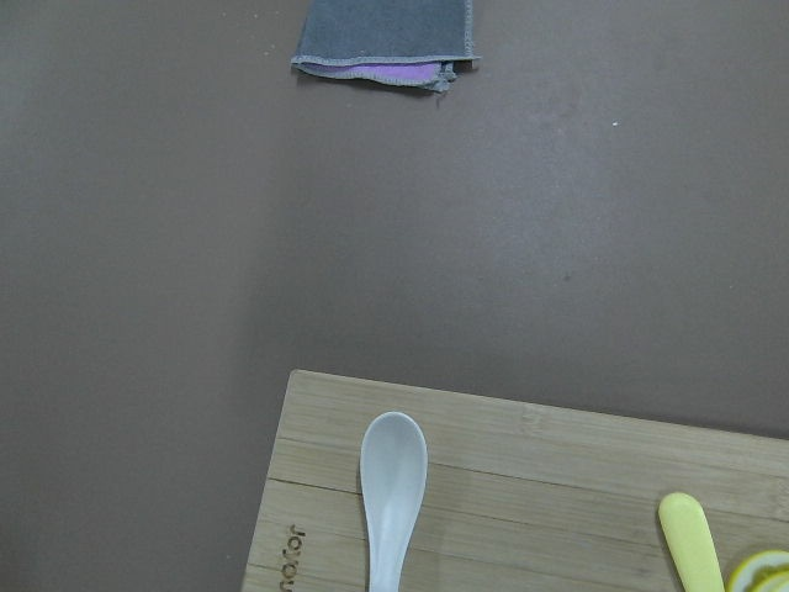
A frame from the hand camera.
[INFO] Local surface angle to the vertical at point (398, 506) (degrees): 86°
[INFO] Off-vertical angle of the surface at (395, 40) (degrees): 89°
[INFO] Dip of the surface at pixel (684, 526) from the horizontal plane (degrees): 10°
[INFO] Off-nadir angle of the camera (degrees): 21°
